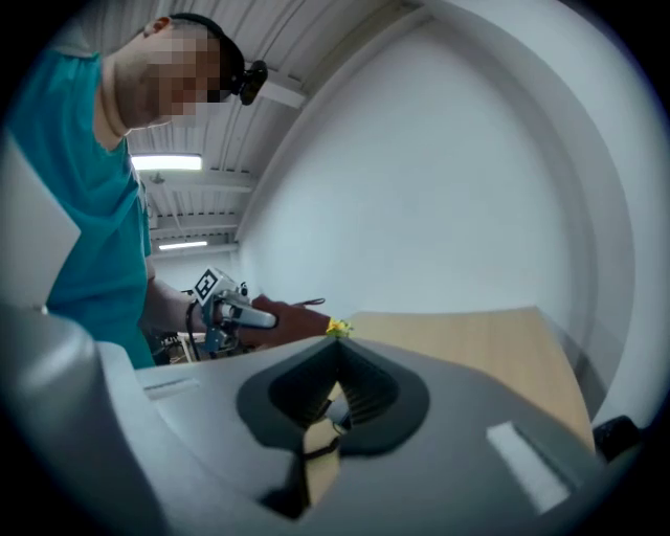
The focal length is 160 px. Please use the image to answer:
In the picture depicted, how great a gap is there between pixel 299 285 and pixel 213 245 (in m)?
4.145

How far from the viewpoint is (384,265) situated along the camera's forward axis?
2.983 feet

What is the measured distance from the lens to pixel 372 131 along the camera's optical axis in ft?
2.616

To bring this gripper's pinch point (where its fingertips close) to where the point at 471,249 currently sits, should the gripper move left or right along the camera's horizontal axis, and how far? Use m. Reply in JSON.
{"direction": "right", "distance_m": 0.592}

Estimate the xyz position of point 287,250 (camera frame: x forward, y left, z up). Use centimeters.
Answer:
(180.0, 57.4, 15.9)

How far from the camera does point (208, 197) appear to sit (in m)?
2.462

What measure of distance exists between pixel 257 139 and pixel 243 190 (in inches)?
34.79

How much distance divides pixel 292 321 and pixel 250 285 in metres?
3.910

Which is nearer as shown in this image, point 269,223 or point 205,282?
point 205,282

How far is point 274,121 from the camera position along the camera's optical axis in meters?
1.421

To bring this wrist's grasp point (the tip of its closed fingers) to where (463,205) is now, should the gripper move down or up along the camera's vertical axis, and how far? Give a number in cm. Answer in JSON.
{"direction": "up", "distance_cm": 30.9}

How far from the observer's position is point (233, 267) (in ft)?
14.702

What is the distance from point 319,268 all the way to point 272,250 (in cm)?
109.8

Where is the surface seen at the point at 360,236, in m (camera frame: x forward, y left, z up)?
(1.008, -0.157, 0.183)

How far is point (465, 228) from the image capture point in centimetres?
56.9

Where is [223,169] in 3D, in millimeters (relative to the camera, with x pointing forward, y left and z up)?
(1905, 1732, 1463)

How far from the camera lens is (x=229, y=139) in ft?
4.739

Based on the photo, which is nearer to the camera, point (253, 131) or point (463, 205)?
point (463, 205)

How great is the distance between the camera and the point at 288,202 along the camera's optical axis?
1637 millimetres

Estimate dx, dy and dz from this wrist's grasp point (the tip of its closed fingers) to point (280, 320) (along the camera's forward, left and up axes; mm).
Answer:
(145, 89, -43)

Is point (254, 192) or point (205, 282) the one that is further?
point (254, 192)

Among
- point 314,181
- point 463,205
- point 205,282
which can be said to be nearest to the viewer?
point 205,282

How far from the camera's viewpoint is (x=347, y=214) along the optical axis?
106.2 centimetres

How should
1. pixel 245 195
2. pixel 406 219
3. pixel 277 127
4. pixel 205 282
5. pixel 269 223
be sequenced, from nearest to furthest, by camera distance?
1. pixel 205 282
2. pixel 406 219
3. pixel 277 127
4. pixel 269 223
5. pixel 245 195

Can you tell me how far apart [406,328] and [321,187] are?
1151mm

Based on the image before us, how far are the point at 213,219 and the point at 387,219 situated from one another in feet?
13.264

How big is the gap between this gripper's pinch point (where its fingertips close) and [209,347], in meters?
0.280
